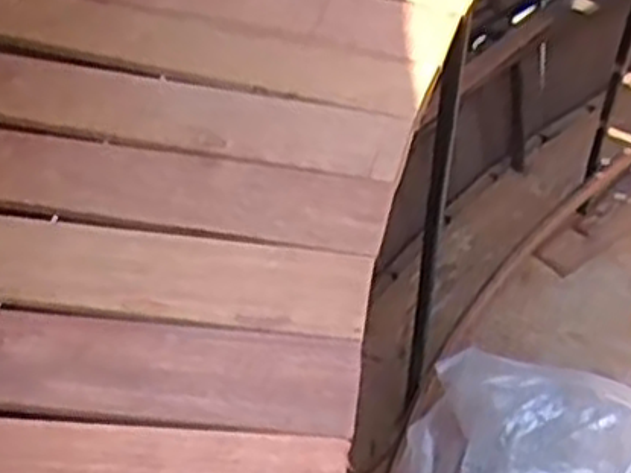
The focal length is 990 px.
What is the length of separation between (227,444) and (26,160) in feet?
0.911

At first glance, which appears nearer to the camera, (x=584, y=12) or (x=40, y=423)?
(x=40, y=423)

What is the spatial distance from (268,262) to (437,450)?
2.745 feet

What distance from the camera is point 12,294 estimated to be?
0.614 m

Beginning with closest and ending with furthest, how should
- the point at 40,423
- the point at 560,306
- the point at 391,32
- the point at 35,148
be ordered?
1. the point at 40,423
2. the point at 35,148
3. the point at 391,32
4. the point at 560,306

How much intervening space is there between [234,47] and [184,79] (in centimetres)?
5.0

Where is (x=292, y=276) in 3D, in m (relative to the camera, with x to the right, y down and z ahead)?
(-0.014, 0.025, 0.615)

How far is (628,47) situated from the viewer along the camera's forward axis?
2.024 meters

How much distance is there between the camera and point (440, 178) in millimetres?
1214

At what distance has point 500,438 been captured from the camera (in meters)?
1.296

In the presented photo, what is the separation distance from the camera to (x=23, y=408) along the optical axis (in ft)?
1.805

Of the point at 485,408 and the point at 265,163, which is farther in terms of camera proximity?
the point at 485,408

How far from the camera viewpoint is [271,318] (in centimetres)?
59.3

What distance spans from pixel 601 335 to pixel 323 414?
1214 mm

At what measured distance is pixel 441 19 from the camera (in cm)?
79.9

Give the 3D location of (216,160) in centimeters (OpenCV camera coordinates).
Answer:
(-6.9, -5.3, 68.7)

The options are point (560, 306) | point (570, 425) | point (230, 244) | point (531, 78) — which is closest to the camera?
point (230, 244)

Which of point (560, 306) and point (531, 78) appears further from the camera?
point (531, 78)

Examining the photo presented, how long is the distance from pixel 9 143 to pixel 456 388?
83.2 centimetres

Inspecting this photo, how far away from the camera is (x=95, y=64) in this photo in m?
0.777

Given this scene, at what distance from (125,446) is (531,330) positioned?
122.6cm

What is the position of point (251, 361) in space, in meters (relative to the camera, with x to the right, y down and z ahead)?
(-0.037, 0.072, 0.572)

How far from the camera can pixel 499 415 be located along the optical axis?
4.255 feet
